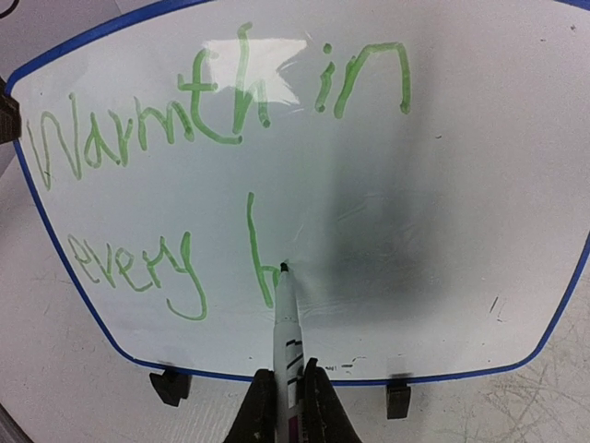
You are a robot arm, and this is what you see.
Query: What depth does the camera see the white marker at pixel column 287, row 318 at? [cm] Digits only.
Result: 10.9
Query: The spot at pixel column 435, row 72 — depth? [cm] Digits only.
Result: 9.2
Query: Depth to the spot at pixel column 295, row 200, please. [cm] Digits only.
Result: 12.4
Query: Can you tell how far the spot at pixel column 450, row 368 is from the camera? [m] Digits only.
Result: 0.165
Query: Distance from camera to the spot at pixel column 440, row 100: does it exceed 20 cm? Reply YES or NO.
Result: NO
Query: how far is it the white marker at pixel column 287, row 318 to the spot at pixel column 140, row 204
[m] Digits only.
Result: 0.084
